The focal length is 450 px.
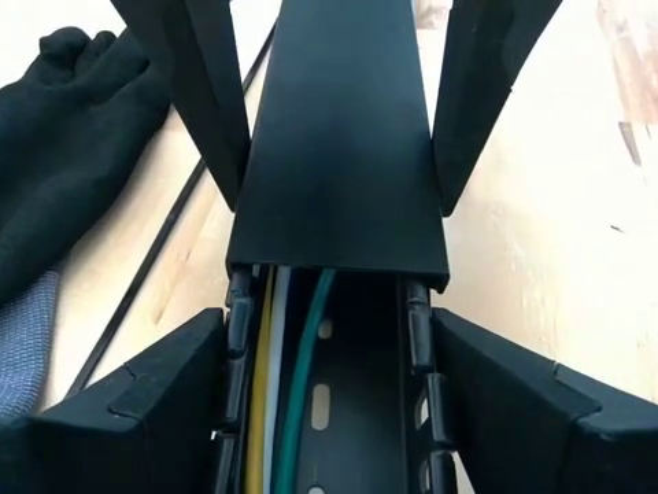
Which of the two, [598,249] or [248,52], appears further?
[248,52]

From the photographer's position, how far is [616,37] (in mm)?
237

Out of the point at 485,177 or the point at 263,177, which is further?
the point at 485,177

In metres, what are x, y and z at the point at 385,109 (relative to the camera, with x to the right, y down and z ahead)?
(0.016, -0.039, 0.127)

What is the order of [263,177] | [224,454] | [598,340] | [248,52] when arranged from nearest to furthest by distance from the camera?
[224,454]
[263,177]
[598,340]
[248,52]

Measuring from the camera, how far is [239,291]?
0.097m

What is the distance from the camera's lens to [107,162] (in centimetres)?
16.8

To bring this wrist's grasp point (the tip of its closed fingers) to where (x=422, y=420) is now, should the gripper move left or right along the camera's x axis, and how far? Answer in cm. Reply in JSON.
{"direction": "right", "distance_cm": 1.9}

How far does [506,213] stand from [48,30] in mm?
271

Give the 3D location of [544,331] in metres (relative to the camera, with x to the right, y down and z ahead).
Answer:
(0.067, 0.027, 0.145)

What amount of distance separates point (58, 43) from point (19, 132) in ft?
0.229

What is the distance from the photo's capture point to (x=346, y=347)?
0.396 ft

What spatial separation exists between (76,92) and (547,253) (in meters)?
0.202

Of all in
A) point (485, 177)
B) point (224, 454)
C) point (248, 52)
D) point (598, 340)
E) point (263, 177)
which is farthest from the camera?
point (248, 52)

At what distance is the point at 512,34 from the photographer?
0.303 feet

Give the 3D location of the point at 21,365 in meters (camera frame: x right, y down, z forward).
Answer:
(-0.095, 0.037, 0.128)

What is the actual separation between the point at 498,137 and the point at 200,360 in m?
0.163

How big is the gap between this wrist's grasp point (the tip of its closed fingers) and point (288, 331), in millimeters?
11

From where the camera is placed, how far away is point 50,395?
127 millimetres

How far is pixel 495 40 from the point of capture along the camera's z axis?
0.306ft

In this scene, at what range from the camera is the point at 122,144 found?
6.88 inches

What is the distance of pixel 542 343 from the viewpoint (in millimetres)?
143

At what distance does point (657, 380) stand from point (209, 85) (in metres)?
0.149

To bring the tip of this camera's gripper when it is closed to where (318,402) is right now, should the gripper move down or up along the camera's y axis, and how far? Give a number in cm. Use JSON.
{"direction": "down", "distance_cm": 1.9}

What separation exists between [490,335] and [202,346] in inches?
2.21

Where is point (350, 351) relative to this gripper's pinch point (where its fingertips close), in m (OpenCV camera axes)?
(0.005, 0.008, 0.011)

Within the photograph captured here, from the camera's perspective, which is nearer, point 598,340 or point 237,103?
point 237,103
